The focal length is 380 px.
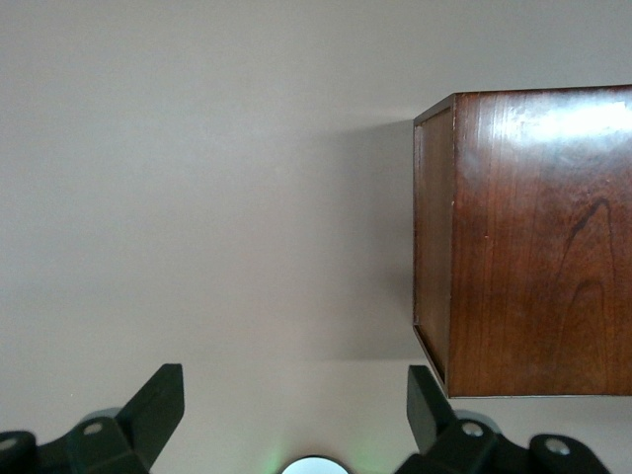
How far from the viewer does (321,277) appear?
64.8 cm

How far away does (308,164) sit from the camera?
0.616 m

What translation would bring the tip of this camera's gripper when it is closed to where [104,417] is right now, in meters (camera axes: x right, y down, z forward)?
(-0.053, -0.011, -0.053)

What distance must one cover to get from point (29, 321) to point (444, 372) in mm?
712

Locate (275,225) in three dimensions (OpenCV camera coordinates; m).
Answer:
(-0.073, -0.026, 0.636)

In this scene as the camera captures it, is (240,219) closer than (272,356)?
Yes

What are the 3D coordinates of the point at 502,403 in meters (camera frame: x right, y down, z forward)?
(0.324, 0.287, 0.672)

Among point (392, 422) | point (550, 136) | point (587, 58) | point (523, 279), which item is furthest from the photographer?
point (392, 422)

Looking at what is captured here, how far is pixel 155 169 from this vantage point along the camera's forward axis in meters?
0.628

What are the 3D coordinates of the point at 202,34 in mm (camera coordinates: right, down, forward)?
(-179, -320, 587)

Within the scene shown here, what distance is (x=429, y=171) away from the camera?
0.523 meters

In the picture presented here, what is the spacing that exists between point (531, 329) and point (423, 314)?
179 millimetres

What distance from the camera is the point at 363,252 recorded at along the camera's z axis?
2.088 ft

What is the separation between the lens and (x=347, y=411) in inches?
27.16

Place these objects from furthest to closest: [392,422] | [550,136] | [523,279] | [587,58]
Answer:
1. [392,422]
2. [587,58]
3. [523,279]
4. [550,136]

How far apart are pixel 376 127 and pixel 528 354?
0.380m

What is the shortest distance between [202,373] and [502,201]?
1.866ft

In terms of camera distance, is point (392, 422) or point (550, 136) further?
point (392, 422)

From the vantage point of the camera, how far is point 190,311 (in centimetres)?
66.9

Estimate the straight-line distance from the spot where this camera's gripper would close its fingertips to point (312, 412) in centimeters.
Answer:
58.5

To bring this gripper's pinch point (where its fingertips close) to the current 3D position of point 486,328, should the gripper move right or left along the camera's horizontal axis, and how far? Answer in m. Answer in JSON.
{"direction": "right", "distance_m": 0.199}

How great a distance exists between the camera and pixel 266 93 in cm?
59.9

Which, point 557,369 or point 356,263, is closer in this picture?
point 557,369

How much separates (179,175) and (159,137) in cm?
6.7

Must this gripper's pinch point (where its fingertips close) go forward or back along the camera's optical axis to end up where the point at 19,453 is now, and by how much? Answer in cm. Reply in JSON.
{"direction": "back", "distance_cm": 7.1}

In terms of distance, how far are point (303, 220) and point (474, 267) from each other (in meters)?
0.296

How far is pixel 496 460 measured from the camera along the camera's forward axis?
97 mm
